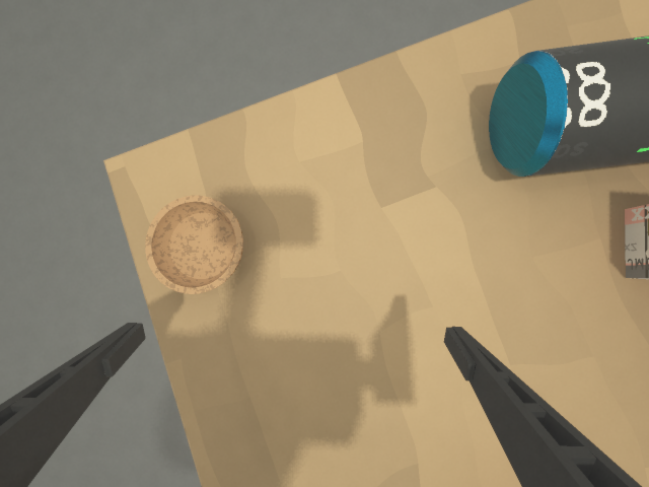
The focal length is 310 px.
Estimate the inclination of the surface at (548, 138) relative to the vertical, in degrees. Around 30°.
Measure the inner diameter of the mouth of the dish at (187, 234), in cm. Around 4.4 centimeters.
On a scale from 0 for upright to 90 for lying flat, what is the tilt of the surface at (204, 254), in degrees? Around 90°.
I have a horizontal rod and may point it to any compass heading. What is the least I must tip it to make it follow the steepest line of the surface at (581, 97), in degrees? Around 12°.
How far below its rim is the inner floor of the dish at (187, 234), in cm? Around 1.0 centimeters.
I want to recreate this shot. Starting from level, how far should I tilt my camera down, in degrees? Around 84°.
